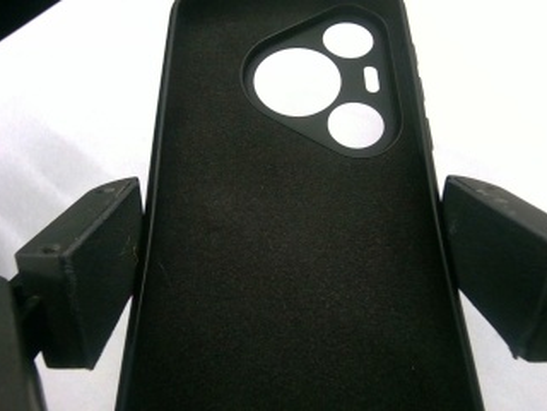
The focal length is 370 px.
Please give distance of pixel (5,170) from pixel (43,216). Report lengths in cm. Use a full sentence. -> Measured point to point, pixel (5,170) and pixel (43,216) are 6.5 cm apart.
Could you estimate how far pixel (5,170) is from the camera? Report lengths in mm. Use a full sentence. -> Looking through the camera, pixel (5,170) is about 267 mm away.
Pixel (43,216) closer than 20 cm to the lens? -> no
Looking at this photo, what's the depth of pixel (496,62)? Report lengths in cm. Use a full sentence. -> Pixel (496,62) is at a depth of 24.5 cm.
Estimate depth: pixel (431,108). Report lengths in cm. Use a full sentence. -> Pixel (431,108) appears at a camera distance of 23.3 cm.
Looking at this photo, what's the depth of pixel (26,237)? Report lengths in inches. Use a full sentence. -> The camera is separated from pixel (26,237) by 9.1 in.
